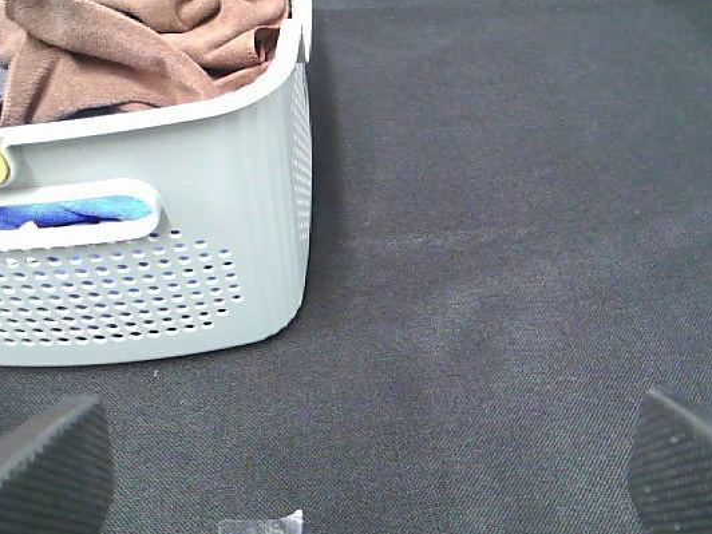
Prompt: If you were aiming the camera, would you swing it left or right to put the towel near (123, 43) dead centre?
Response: left

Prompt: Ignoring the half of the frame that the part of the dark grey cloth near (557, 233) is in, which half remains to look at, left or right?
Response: left

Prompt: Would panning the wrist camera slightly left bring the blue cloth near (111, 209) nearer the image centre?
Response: yes

